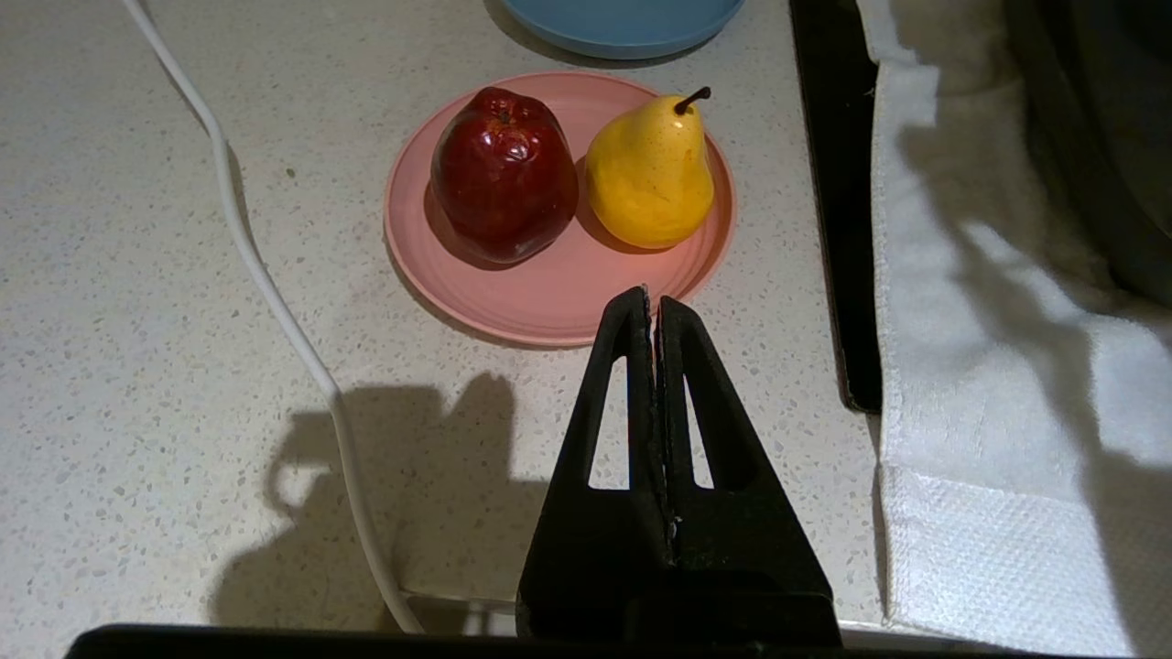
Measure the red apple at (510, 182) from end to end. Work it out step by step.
Real span ≈ 7.7 cm
Edges: (466, 105), (546, 246)
Span in the image = √((546 - 466)² + (246 - 105)²) = 162 px
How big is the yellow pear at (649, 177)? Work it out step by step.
Real span ≈ 7.5 cm
Edges: (646, 103), (652, 248)
Span in the image = √((652 - 646)² + (248 - 103)²) = 145 px
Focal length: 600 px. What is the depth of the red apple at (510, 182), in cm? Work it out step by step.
Distance from the camera = focal length × real span / span in the image = 600 × 7.7 / 162 = 28.5 cm
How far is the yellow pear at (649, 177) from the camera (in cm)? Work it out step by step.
Distance from the camera = focal length × real span / span in the image = 600 × 7.5 / 145 = 31.0 cm
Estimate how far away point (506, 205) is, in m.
0.28
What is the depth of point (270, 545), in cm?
26.4
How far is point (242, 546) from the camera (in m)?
0.26
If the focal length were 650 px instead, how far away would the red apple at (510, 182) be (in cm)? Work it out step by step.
Distance from the camera = focal length × real span / span in the image = 650 × 7.7 / 162 = 30.9 cm
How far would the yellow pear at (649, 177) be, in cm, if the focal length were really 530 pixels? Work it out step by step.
Distance from the camera = focal length × real span / span in the image = 530 × 7.5 / 145 = 27.4 cm
